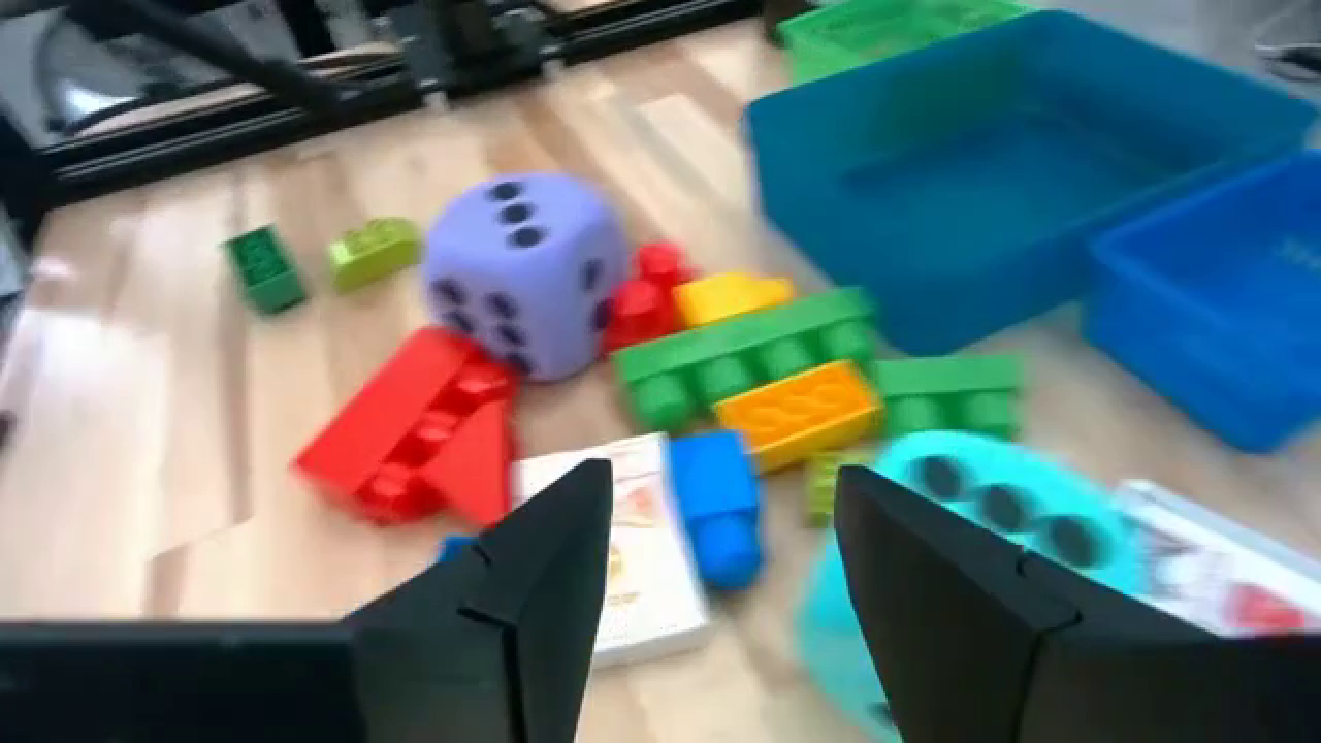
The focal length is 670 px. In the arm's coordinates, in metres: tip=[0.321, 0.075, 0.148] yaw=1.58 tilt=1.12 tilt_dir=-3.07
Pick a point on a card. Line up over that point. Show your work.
Card: at (630, 545)
Going straight down, the gripper lands: below the image
Error right in the image ≈ -0.040 m
Error up in the image ≈ 0.074 m
Image right, in the arm's axes = (cos(yaw), sin(yaw)) = (cos(1.58), sin(1.58)) = (-0.009, 1.000)
Image up, in the arm's axes = (-sin(yaw), cos(yaw)) = (-1.000, -0.009)
Move = error right * image right + error up * image up = -0.040 * (-0.009, 1.000) + 0.074 * (-1.000, -0.009) = (-0.074, -0.041) m
Goal = tip + move = (0.321, 0.075) + (-0.074, -0.041) = (0.247, 0.034) m
Distance to move = sqrt((-0.074)^2 + (-0.041)^2) = 0.085 m
Lined up to begin with (within 0.02 m)? 0.085 >= 0.02, so no
